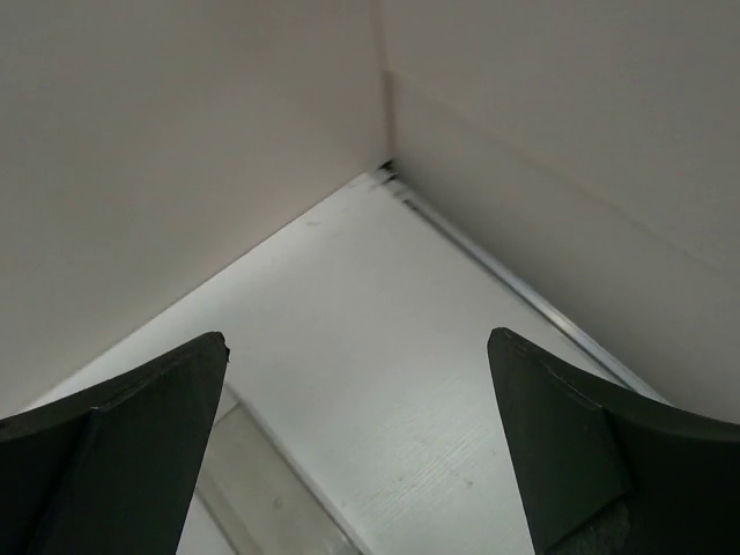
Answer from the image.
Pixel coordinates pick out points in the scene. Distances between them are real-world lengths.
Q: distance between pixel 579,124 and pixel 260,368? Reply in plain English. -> From pixel 579,124 to pixel 260,368 it is 0.408 m.
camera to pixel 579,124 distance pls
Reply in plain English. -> Measured from the camera, pixel 579,124 is 0.384 m away.
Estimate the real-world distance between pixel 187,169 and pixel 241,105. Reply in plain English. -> distance from pixel 187,169 to pixel 241,105 is roughly 0.085 m
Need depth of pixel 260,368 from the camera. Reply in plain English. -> Relative to the camera, pixel 260,368 sits at a depth of 0.525 m.
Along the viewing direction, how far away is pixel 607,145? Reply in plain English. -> In this image, the depth of pixel 607,145 is roughly 0.375 m.
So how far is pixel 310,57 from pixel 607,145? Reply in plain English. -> The direct distance between pixel 310,57 and pixel 607,145 works out to 0.305 m.
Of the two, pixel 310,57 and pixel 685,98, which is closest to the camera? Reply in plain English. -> When pixel 310,57 and pixel 685,98 are compared by distance to the camera, the closer is pixel 685,98.
